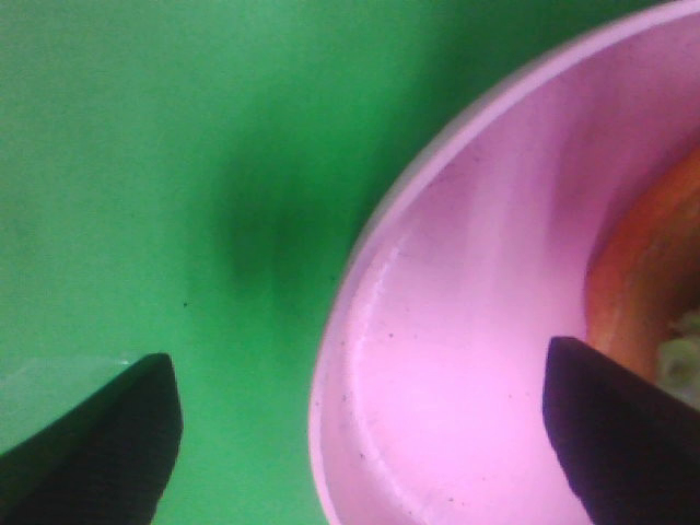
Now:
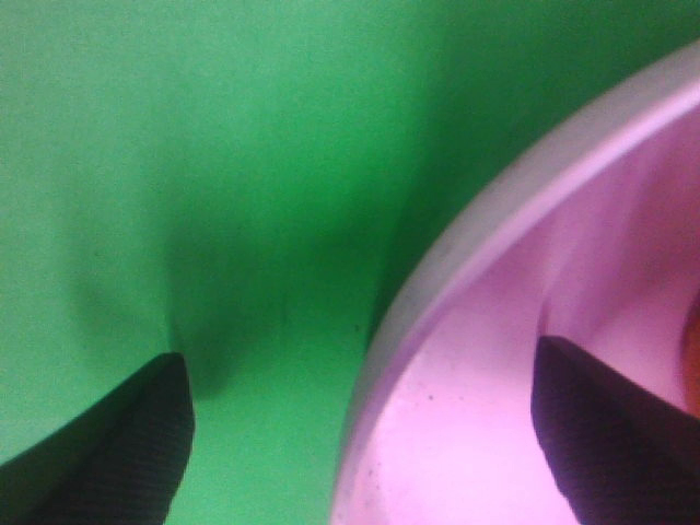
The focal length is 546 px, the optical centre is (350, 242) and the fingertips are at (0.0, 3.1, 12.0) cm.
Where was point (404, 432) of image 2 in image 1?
[371, 365]
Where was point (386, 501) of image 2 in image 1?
[358, 428]
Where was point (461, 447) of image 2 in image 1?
[418, 386]
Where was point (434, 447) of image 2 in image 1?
[396, 386]
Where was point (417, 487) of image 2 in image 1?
[383, 422]
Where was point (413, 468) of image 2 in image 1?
[380, 405]
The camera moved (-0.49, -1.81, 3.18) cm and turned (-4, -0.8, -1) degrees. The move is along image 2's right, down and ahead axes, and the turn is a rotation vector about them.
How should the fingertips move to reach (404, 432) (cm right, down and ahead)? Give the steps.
Same point in image 1: (371, 365)
Lens distortion: small
Without the rotation = (371, 365) rotated by (4, 0.8, 1) degrees = (377, 326)
Disparity in y = 326 - 432 = -106 px
Pixels from centre = 326 - 242 = 84 px
Depth = (focal length * move down - pixels from centre * move ahead) / disparity = (546 * (-1.81) - 84 * 3.18) / (-106) = (-988.26 - 267.12) / (-106) = -1255.38 / (-106) = 11.8 cm
Right of the camera = (x - centre x) * depth / focal length = (404 - 350) * 11.8 / 546 = 1.2 cm
Down from the camera = (y - centre y) * depth / focal length = (432 - 242) * 11.8 / 546 = 4.1 cm
Offset = (right, down, depth) - fingertips = (1.2, 4.1, 11.8) - (0.0, 3.1, 12.0) = (1.2, 1.0, -0.2) cm
Between the fingers? yes
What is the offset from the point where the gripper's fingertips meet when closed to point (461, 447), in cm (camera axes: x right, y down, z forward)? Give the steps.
Same point in image 1: (418, 386)
Lens distortion: small
Without the rotation = (418, 386) rotated by (4, 0.8, 1) degrees = (422, 347)
Disparity in y = 347 - 447 = -100 px
Pixels from centre = 347 - 242 = 105 px
Depth = (focal length * move down - pixels from centre * move ahead) / disparity = (546 * (-1.81) - 105 * 3.18) / (-100) = (-988.26 - 333.9) / (-100) = -1322.16 / (-100) = 13.2 cm
Right of the camera = (x - centre x) * depth / focal length = (461 - 350) * 13.2 / 546 = 2.7 cm
Down from the camera = (y - centre y) * depth / focal length = (447 - 242) * 13.2 / 546 = 5.0 cm
Offset = (right, down, depth) - fingertips = (2.7, 5.0, 13.2) - (0.0, 3.1, 12.0) = (2.7, 1.9, 1.2) cm
Between the fingers? no
